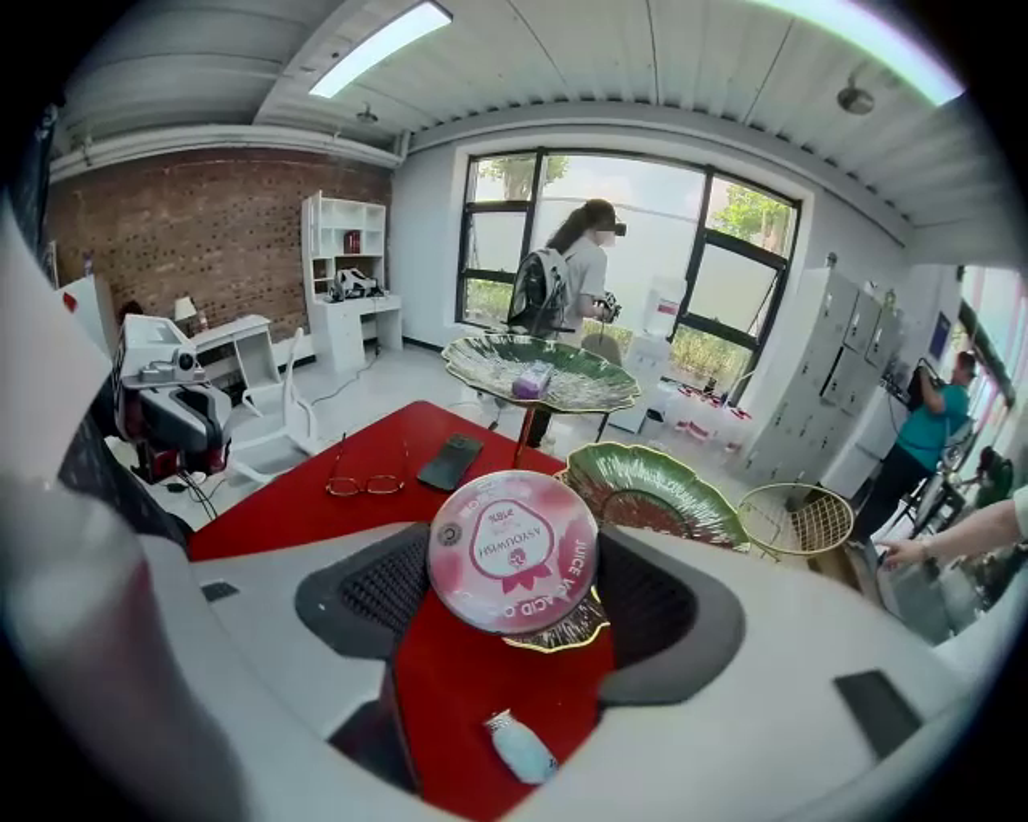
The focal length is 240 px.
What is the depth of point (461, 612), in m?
0.070
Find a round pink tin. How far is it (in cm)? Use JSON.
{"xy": [511, 551], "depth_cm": 8.1}
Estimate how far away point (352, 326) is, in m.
2.427
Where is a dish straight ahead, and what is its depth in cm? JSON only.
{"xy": [468, 362], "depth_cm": 20.3}
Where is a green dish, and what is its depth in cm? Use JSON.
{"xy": [651, 490], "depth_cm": 21.6}
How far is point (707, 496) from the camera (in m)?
0.212
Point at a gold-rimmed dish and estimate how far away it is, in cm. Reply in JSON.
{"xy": [566, 631], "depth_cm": 20.5}
